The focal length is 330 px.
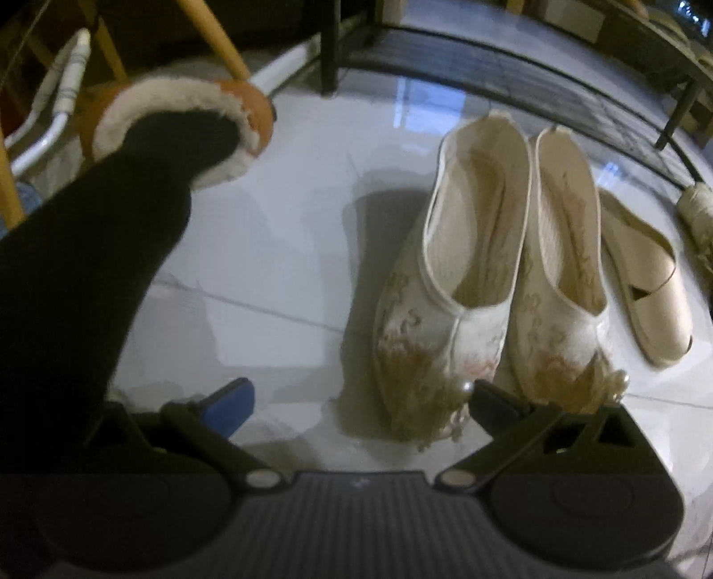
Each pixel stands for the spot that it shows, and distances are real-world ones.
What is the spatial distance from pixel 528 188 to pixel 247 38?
63.3cm

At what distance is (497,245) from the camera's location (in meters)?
0.21

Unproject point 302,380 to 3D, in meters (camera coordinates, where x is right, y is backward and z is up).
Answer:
(-0.037, -0.217, -0.053)

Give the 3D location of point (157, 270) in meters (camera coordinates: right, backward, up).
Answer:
(-0.177, -0.254, 0.027)

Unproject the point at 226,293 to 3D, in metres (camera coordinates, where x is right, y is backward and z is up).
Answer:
(-0.104, -0.247, 0.006)

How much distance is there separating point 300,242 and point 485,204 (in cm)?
15.3

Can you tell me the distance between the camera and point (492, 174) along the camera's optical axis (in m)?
0.23

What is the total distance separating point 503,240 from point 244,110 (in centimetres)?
26.6

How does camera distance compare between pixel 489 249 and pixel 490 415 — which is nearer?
pixel 490 415

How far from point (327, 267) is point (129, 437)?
0.690ft

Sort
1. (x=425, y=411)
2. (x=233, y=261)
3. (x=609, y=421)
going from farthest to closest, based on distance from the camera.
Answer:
(x=233, y=261), (x=425, y=411), (x=609, y=421)

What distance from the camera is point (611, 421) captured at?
75 mm

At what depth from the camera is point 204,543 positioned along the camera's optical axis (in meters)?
0.04

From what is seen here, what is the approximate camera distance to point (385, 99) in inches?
16.47

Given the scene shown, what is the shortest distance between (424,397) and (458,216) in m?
0.14

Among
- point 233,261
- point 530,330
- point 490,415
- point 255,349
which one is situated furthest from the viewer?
point 233,261

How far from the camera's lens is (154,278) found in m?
0.25

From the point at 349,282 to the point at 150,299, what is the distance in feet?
0.56

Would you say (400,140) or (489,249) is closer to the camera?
(489,249)

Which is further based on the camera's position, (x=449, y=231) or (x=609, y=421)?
(x=449, y=231)

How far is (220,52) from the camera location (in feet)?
1.03

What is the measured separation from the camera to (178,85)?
238 mm

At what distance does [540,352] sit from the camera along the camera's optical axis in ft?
0.60
